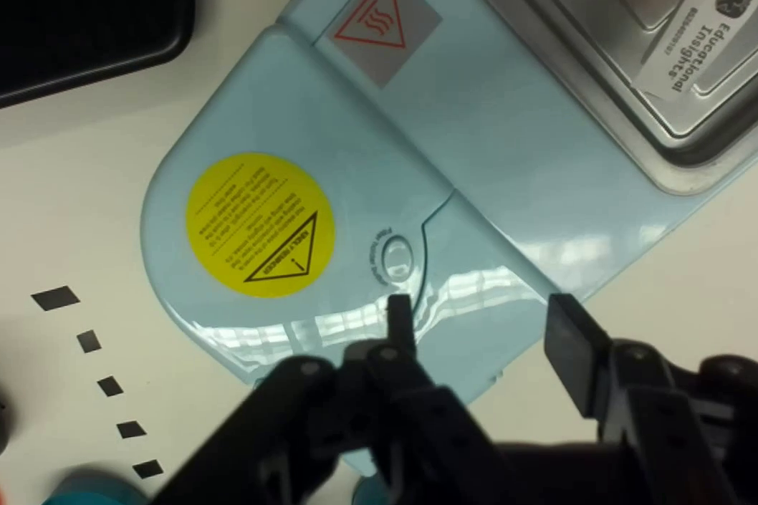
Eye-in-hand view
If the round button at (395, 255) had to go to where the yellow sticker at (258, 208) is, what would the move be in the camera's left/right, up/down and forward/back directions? 5.8 centimetres to the left, 2.0 centimetres up, 0.3 centimetres back
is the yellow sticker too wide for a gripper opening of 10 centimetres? Nope
